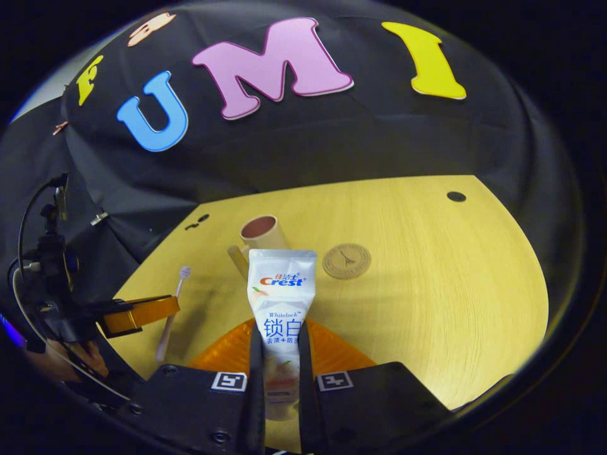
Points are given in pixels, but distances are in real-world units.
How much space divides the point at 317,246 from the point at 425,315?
0.26 metres

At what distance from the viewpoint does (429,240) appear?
0.34 m

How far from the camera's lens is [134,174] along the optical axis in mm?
695

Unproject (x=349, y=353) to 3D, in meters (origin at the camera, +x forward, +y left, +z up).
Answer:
(0.091, -0.028, -0.079)

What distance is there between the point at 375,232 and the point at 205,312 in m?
0.40

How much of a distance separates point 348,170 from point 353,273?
0.39 meters

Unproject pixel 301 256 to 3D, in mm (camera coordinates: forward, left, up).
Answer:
(140, 1, -23)

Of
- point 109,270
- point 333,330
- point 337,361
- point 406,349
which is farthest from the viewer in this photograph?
point 109,270

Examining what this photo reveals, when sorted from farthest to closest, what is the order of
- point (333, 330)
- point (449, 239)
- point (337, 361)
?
point (449, 239)
point (333, 330)
point (337, 361)

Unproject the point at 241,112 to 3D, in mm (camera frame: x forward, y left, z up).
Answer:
(470, 161, 371)

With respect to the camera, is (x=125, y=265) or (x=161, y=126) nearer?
(x=161, y=126)

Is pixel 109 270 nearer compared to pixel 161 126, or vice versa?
pixel 161 126

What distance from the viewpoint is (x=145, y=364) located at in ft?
0.72

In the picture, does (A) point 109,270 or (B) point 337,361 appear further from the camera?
(A) point 109,270

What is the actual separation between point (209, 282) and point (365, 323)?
1.137 feet

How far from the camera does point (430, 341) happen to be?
18.9 centimetres

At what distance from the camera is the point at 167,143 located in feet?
1.82

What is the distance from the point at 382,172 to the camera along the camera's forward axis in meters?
0.57

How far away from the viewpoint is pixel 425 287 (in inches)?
10.37

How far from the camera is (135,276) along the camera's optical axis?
0.54 metres

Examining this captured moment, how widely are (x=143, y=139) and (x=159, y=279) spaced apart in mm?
606

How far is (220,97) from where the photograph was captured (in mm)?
427

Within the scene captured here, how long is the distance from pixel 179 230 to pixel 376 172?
78.2cm
